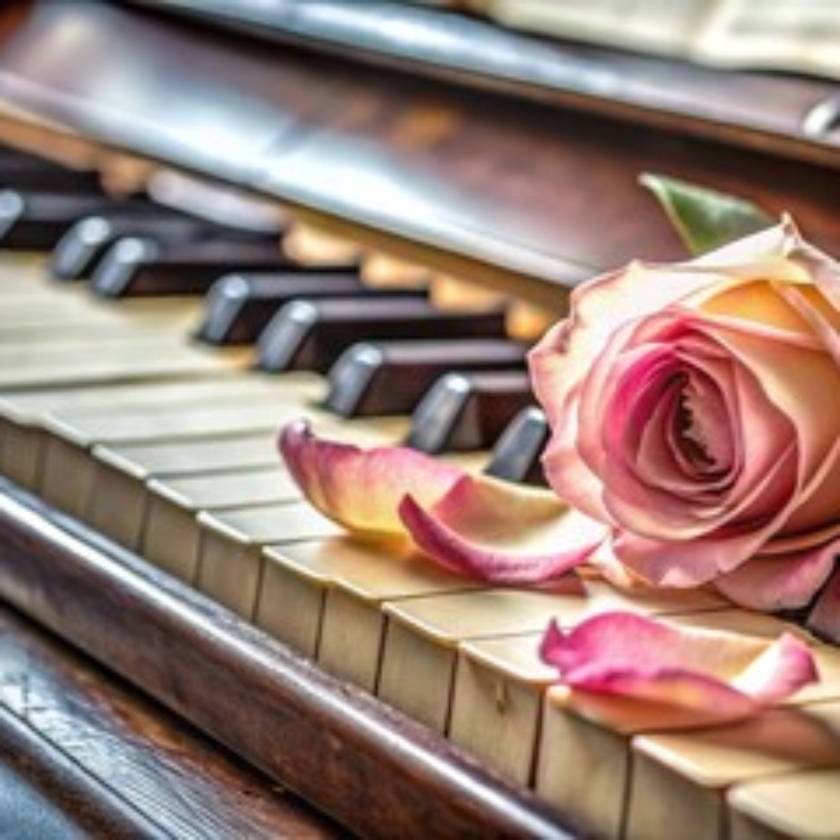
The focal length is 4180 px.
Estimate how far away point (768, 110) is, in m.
1.17
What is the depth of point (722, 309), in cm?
90.9
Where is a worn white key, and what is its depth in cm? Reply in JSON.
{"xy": [26, 411], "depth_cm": 108.8}
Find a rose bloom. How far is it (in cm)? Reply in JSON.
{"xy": [740, 418], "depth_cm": 89.7}
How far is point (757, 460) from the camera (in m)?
0.90
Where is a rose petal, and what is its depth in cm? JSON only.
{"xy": [677, 663], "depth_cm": 84.8}
